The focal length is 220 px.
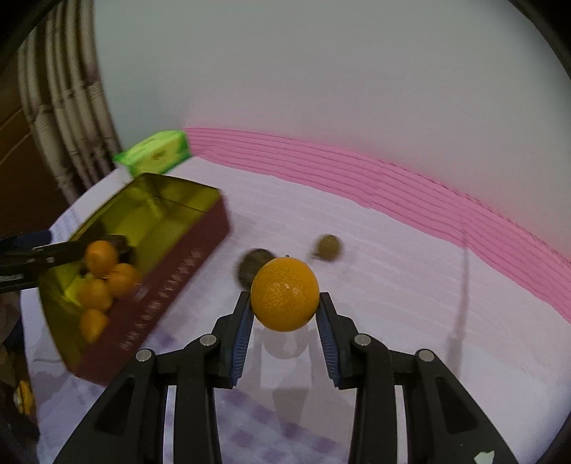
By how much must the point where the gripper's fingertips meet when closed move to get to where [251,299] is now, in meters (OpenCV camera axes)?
(-0.018, -0.007, -0.020)

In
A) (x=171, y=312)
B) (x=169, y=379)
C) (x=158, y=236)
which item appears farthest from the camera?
(x=158, y=236)

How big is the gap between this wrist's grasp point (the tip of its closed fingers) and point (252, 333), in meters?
0.06

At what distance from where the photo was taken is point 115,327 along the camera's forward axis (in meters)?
0.13

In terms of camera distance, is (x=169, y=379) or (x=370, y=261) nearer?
(x=169, y=379)

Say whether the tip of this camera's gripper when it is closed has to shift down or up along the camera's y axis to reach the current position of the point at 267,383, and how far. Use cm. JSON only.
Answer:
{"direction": "down", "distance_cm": 7.0}

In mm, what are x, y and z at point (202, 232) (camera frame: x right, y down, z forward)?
(-81, -9, 206)

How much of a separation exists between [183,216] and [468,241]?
0.38m

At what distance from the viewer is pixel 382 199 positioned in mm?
279

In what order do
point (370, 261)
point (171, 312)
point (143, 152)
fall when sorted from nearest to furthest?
point (171, 312) < point (370, 261) < point (143, 152)

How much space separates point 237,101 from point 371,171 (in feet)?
1.09

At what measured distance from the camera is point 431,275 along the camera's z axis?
195mm

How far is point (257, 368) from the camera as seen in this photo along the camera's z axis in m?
0.15

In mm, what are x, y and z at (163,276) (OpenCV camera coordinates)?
(-106, 30, 171)

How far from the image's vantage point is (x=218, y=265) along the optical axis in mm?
219

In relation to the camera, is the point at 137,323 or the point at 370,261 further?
the point at 370,261

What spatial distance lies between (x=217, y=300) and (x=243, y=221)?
0.349 feet

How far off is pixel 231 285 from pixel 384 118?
1.120 feet

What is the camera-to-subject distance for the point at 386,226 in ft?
0.80

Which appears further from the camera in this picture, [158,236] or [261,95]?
[261,95]

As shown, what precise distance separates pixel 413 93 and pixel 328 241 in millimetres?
281

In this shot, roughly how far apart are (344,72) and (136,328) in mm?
442

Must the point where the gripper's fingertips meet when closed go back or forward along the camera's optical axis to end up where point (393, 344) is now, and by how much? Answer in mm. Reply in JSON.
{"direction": "forward", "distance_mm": 25}

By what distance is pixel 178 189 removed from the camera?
260 millimetres

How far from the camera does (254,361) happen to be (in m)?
0.15

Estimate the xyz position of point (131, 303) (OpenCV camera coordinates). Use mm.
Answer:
(-124, 50, 141)

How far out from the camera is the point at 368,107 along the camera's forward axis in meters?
0.30
